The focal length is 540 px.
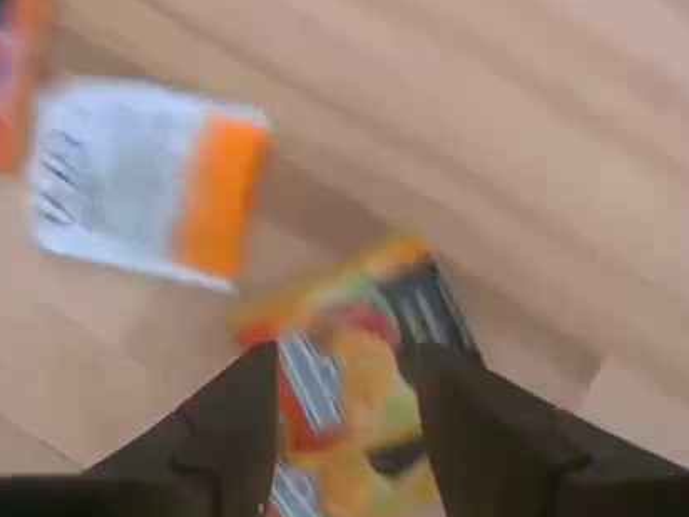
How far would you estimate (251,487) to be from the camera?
71 millimetres

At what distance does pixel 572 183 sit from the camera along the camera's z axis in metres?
0.194

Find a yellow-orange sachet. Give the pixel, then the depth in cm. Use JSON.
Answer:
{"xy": [355, 385], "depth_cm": 18.6}

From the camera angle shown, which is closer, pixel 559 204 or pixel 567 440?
pixel 567 440

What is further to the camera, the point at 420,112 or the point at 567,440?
the point at 420,112

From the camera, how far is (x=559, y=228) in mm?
195

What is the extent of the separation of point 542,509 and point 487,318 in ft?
0.440

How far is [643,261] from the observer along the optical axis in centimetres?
19.6

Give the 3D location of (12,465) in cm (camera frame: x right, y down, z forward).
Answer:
(-12.6, 7.9, 19.3)

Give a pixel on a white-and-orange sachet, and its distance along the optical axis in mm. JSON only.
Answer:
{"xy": [148, 179], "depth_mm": 186}

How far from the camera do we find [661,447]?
19.9 cm

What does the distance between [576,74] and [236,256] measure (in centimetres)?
13.3

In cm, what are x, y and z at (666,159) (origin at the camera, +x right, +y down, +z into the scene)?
(11.0, -3.4, 19.5)

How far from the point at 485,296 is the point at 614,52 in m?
0.094

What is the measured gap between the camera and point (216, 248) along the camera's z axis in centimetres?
18.8

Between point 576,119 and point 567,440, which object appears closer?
point 567,440

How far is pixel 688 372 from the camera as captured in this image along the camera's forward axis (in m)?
0.198

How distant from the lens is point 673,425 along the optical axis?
19.9cm

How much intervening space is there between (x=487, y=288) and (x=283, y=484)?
0.099m
